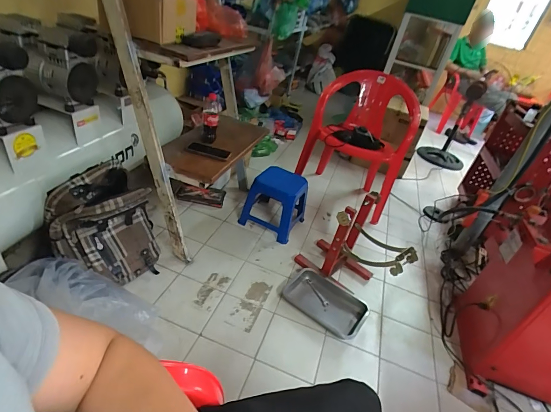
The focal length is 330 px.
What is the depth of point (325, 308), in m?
1.272
